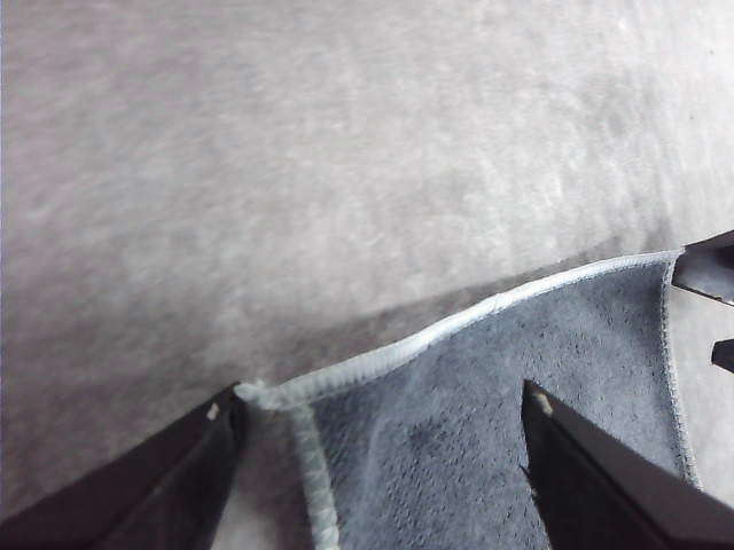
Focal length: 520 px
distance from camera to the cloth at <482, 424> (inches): 7.3
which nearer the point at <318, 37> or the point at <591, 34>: point at <318, 37>
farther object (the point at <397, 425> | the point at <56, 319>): point at <397, 425>
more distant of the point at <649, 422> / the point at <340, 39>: point at <649, 422>
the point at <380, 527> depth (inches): 5.9
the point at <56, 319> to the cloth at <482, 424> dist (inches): 5.3
